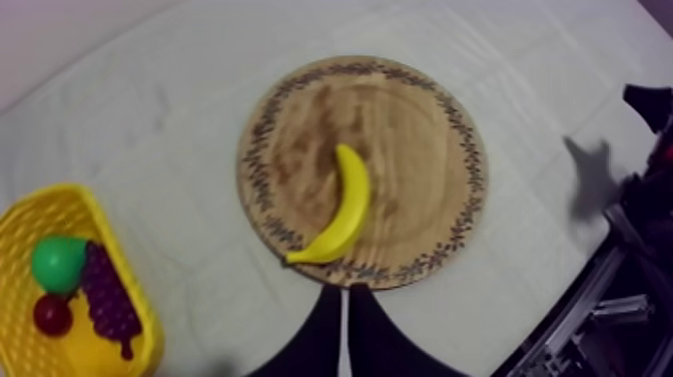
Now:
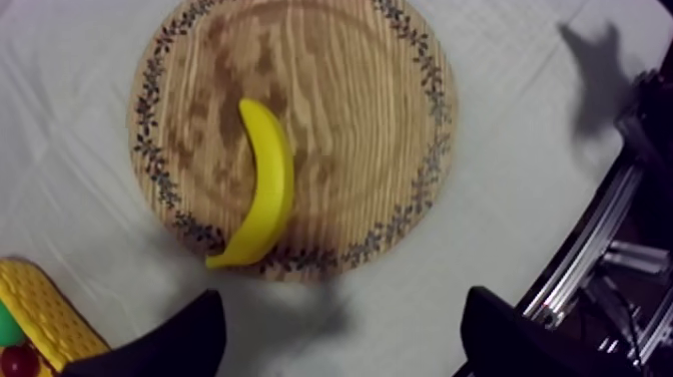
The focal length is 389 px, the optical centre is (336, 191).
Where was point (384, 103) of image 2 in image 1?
[437, 171]
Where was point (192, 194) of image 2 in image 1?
[284, 204]
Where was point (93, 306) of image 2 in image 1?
[157, 279]
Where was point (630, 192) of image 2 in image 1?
[614, 262]
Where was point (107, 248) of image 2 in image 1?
[190, 232]
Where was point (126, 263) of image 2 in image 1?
[205, 248]
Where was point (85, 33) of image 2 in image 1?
[215, 66]
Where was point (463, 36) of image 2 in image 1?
[496, 135]
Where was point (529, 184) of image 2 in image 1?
[535, 247]
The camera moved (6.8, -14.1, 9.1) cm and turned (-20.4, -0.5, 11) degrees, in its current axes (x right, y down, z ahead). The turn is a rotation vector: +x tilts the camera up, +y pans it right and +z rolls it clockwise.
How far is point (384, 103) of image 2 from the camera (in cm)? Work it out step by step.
Same point in image 1: (437, 171)
Lens distortion: small
With the camera's turn undone = (437, 171) rotated by (20.4, 0.5, -11) degrees = (430, 2)
Shift in y = 2 − 103 = -101 px
Pixels from centre = 2 − 191 = -189 px
Depth = (focal length × move down − pixels from centre × move ahead) / shift = (389 × (-14.1) − (-189) × 9.1) / (-101) = (-5484.9 − (-1719.9)) / (-101) = -3765 / (-101) = 37.3 cm
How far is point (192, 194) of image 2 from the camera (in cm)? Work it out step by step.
Same point in image 1: (284, 204)
Lens distortion: too large to triangulate
Estimated depth ≈ 36.1 cm
